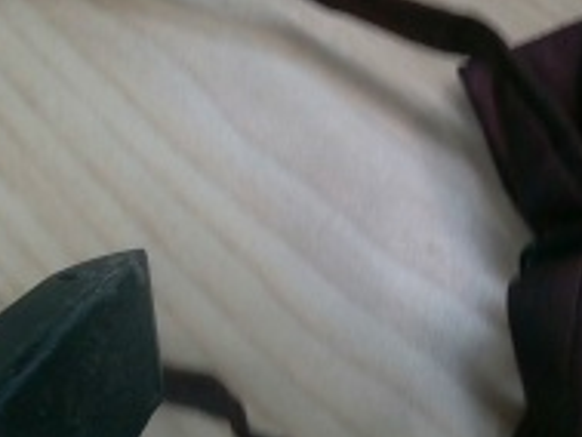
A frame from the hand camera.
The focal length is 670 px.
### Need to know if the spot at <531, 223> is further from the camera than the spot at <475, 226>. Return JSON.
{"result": false}

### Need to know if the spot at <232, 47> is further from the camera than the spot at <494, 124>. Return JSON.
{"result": true}

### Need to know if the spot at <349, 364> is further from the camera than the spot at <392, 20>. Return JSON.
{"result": false}

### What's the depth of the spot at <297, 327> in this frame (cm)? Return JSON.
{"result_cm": 13.0}

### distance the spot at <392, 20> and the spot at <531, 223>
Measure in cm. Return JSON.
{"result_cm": 6.6}

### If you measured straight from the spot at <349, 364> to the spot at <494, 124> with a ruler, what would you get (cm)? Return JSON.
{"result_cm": 5.2}

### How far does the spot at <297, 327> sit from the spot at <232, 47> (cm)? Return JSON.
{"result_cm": 6.5}

